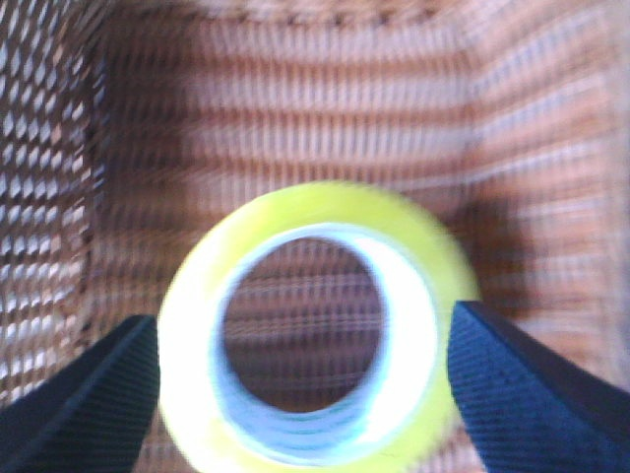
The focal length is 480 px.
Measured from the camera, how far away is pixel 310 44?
0.729 feet

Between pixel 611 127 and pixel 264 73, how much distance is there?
0.143m

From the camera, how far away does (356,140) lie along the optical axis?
0.734ft

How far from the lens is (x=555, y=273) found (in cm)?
19.4

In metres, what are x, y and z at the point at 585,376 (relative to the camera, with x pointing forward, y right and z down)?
(0.076, 0.042, 0.025)

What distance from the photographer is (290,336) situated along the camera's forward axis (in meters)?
0.221

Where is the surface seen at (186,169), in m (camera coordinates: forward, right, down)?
(0.218, -0.058, -0.020)

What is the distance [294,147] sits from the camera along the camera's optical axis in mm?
222

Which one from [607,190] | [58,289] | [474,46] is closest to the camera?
[607,190]

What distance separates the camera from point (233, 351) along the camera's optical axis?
8.60 inches

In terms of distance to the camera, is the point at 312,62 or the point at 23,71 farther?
the point at 312,62

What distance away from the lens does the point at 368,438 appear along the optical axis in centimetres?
18.1

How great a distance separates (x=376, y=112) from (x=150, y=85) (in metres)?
0.103

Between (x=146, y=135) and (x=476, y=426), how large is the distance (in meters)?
0.181

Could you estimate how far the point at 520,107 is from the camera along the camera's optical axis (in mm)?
207

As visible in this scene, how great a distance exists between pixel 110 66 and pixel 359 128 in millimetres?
115

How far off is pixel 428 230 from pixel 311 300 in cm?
6.8

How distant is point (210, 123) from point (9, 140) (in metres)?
0.077

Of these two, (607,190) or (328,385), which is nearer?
(607,190)

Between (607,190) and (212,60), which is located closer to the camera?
(607,190)

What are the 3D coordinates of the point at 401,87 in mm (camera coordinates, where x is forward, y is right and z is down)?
(225, 40, -59)

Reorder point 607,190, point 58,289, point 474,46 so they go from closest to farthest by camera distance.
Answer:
point 607,190, point 58,289, point 474,46

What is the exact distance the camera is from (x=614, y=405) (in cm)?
6.8
